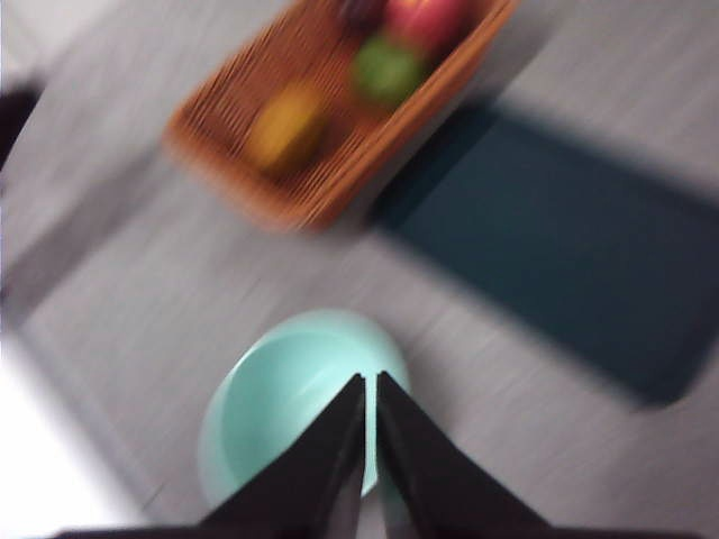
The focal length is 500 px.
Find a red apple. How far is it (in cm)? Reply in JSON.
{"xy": [428, 25], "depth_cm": 43.8}
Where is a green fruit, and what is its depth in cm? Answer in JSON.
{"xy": [388, 72], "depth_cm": 43.4}
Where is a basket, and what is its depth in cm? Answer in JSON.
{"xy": [206, 131], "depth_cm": 48.6}
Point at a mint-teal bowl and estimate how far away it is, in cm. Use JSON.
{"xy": [281, 384], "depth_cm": 36.0}
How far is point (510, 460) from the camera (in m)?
0.323
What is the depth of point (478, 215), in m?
0.417
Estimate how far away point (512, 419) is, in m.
0.335
